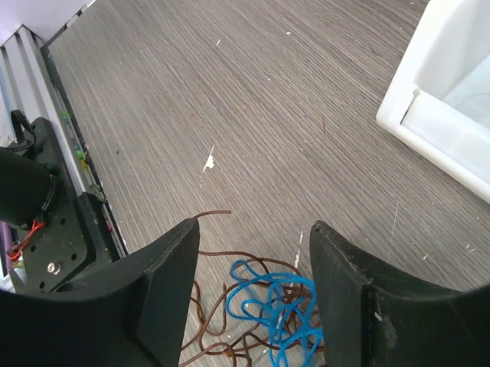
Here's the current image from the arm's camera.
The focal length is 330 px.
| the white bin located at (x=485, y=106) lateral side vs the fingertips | right |
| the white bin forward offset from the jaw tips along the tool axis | 3.2 inches |
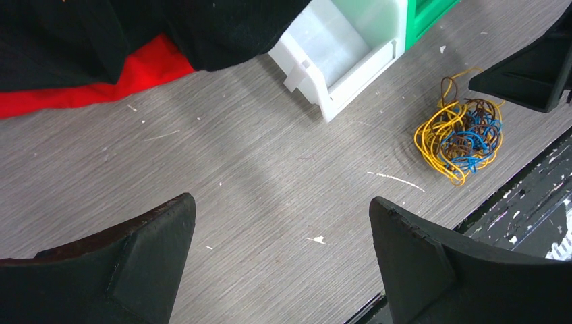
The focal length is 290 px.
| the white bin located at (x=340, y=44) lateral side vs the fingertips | right |
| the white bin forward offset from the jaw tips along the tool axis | 9.4 inches |
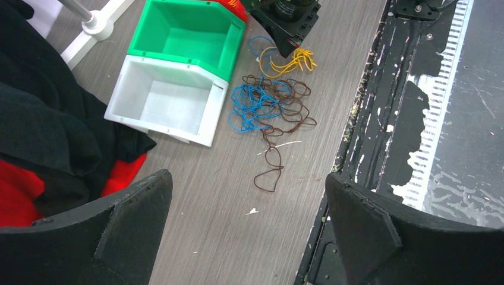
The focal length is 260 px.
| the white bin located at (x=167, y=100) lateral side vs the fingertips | left |
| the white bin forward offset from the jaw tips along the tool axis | 12.1 inches |
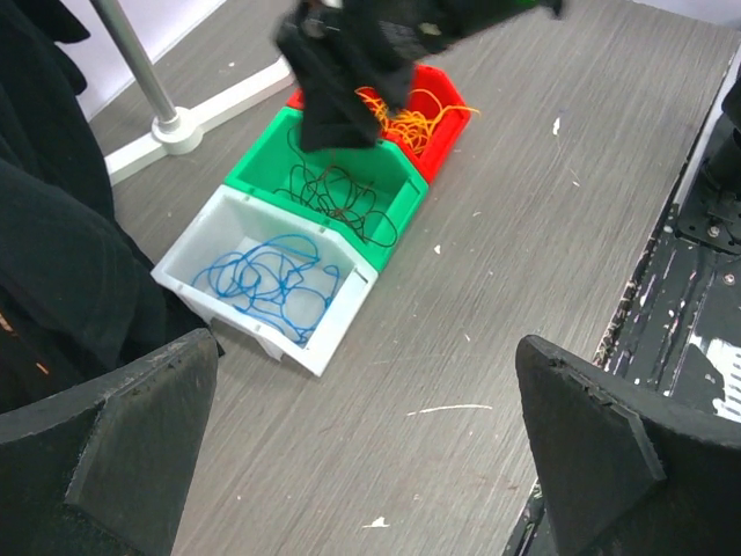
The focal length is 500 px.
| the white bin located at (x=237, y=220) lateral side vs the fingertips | left |
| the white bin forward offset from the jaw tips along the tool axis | 12.2 inches |
